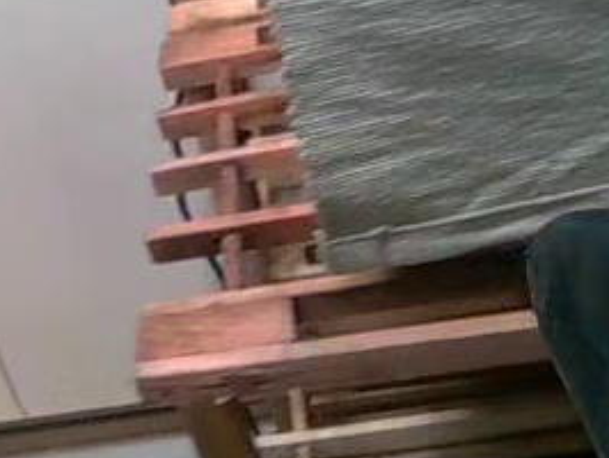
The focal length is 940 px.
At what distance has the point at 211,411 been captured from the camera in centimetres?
33.5

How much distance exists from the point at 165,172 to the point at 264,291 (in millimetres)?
102

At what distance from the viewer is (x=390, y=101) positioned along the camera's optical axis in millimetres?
256

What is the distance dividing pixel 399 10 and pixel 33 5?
0.572m

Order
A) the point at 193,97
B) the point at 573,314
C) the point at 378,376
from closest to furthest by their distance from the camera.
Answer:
the point at 573,314 < the point at 378,376 < the point at 193,97

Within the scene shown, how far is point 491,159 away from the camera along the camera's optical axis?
27.0cm

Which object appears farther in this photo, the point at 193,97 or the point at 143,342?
the point at 193,97

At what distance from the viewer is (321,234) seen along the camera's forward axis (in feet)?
0.939

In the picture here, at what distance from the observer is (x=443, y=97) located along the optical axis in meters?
0.256

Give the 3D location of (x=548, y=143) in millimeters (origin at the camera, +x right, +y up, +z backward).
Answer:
(67, 24, -269)

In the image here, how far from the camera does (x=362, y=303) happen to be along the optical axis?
0.321 meters

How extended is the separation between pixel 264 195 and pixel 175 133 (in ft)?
0.304

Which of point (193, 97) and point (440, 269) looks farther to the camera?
point (193, 97)

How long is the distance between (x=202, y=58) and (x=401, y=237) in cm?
23.9

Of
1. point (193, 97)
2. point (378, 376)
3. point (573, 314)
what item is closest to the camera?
point (573, 314)

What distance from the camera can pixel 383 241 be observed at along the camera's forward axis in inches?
11.29

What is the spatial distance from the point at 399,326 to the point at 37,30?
539 mm

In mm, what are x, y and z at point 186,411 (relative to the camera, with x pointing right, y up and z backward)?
(-42, -64, -334)

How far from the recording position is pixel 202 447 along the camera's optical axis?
35.2 cm

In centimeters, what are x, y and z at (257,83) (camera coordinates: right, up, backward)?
(-2.5, 7.7, -49.0)

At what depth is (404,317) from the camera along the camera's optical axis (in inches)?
12.54
